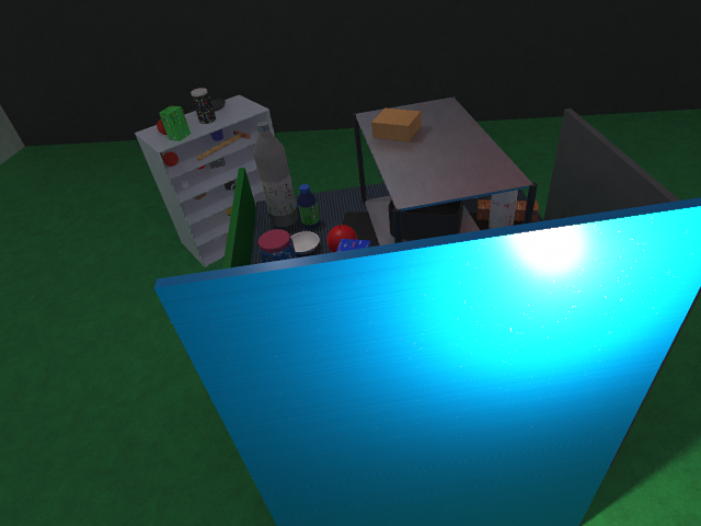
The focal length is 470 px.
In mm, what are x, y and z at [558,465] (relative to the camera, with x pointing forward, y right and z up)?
(1151, 505, -492)

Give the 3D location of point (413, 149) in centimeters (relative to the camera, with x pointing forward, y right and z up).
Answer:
(111.3, 14.8, 26.7)

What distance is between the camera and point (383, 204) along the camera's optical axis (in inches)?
57.48

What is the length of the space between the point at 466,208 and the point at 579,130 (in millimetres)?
416

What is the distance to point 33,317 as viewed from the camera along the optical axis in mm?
2451

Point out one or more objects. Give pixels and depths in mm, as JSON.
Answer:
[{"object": "bowl", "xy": [305, 242], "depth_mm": 1358}, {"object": "box", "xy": [395, 124], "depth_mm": 1132}, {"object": "bottle", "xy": [275, 178], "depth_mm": 1330}]

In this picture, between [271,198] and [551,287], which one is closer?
[551,287]

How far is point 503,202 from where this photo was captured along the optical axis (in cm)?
122.4

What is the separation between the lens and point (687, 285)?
781 millimetres

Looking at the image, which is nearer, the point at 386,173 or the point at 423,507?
the point at 386,173

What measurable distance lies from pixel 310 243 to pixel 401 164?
403 mm

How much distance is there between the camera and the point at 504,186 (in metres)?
0.95

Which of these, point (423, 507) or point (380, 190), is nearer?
point (423, 507)

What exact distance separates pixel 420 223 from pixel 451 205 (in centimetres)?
18.2

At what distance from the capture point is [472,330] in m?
0.80

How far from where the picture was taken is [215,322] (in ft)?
2.38

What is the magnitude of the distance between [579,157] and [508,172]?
1.925ft

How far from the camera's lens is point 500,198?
4.010ft
